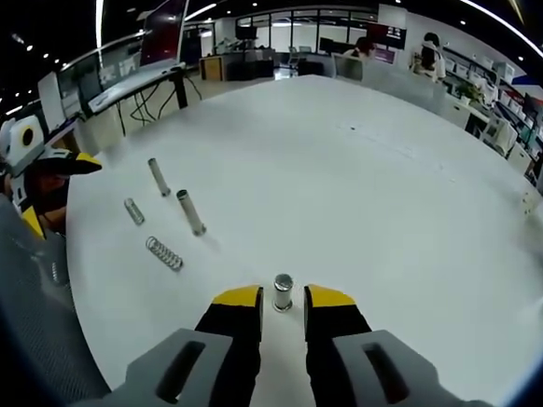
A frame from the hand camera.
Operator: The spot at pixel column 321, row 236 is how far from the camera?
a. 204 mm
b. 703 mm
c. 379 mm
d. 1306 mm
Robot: a
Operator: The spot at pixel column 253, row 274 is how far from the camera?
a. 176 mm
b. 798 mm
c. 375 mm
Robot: a
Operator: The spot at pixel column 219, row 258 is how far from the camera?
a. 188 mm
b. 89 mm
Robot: a
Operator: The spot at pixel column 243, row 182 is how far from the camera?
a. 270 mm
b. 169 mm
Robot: a
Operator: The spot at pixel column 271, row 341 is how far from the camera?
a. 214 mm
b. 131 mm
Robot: b
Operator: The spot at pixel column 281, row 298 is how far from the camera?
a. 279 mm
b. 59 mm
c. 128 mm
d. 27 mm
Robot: c
